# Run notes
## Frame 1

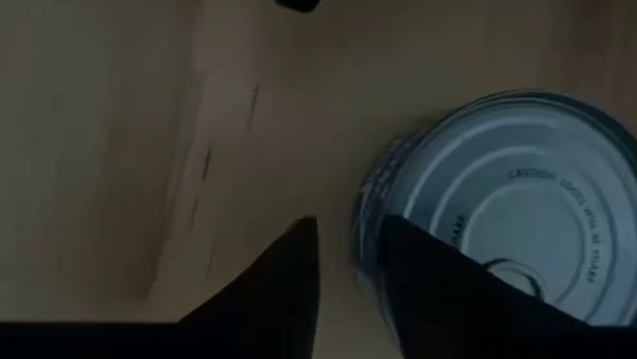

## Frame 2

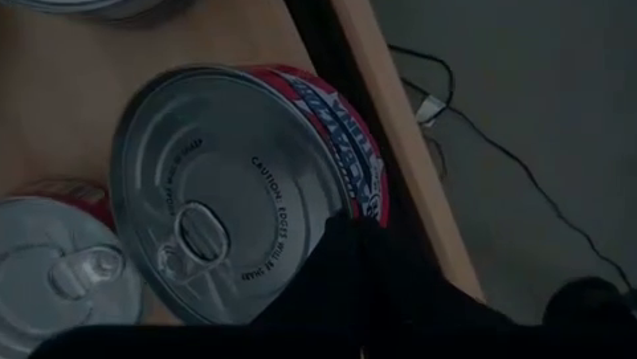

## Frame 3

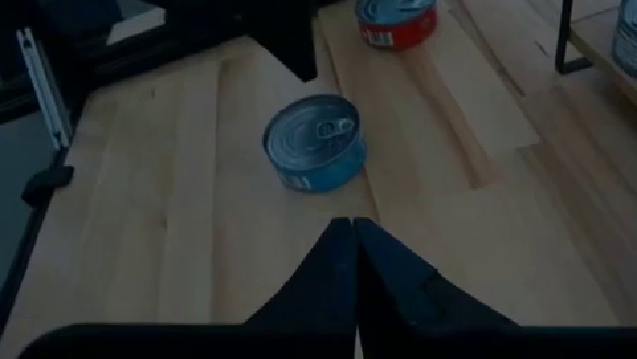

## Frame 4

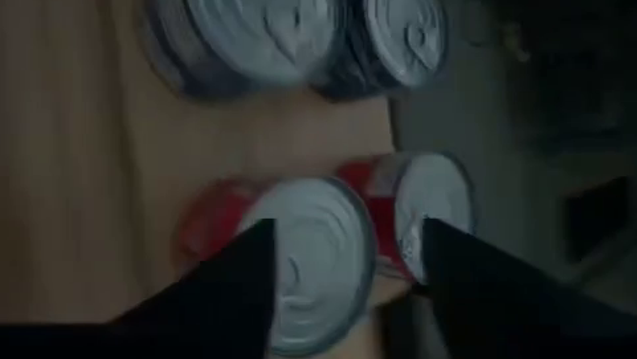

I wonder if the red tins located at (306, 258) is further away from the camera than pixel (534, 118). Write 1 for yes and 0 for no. 0
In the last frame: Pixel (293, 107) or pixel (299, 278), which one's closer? Pretty sure it's pixel (299, 278).
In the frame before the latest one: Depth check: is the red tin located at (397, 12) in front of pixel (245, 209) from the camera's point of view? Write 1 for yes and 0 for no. 0
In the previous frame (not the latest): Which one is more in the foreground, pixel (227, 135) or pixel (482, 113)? Pixel (482, 113) is closest.
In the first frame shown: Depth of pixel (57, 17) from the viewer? It's roughly 11.8 cm from the lens.
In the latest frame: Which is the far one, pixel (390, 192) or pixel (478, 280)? Pixel (390, 192), it's more distant.
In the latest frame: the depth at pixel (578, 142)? Maybe 245.6 cm.
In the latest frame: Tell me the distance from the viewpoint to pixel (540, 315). Estimated at 6.2 cm.
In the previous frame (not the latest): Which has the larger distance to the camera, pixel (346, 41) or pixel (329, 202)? Pixel (346, 41) sits farther back.
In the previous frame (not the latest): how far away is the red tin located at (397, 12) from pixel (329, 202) They're about 22.1 cm apart.
